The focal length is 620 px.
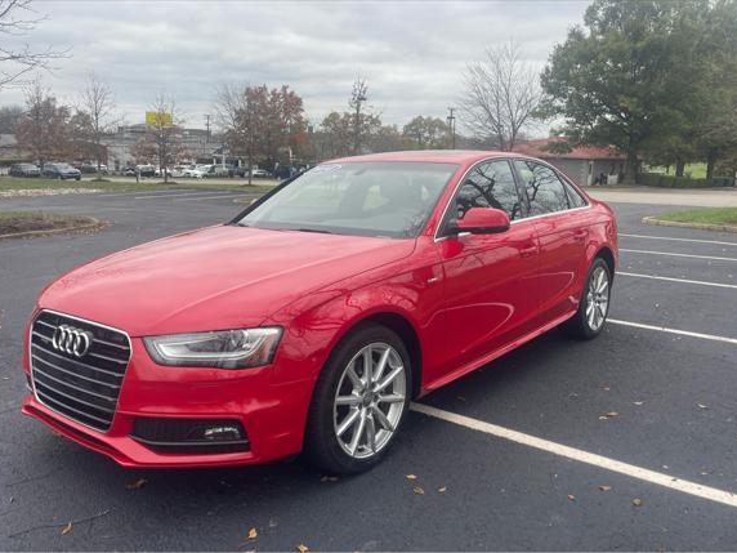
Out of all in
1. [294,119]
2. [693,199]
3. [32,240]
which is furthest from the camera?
[294,119]

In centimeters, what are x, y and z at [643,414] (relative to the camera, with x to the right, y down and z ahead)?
(181, 90, 403)

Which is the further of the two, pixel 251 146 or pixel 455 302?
pixel 251 146

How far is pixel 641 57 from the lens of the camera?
45018 mm

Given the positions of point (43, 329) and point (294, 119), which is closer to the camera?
point (43, 329)

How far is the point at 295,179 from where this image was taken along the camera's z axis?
493cm

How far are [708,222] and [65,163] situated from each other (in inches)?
2213

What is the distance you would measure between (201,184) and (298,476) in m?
42.6

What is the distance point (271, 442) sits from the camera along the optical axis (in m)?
2.78

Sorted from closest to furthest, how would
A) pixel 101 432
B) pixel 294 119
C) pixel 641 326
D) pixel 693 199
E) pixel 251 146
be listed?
pixel 101 432, pixel 641 326, pixel 693 199, pixel 251 146, pixel 294 119

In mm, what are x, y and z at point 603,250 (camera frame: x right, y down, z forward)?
(2191, -240, 5724)

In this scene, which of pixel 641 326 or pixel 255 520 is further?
pixel 641 326

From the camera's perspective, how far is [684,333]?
5.88 m

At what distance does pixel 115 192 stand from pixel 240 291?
33867mm

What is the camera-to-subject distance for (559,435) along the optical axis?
3707 millimetres

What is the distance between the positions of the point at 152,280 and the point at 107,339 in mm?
428

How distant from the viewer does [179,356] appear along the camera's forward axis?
104 inches

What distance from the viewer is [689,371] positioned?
483cm

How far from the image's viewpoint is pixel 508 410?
4.06 metres

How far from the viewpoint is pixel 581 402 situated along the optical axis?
4198 mm

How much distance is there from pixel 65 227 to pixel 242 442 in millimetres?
13105

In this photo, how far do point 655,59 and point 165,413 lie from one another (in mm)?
50148

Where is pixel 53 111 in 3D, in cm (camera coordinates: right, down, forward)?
(-2533, -1327, 5047)
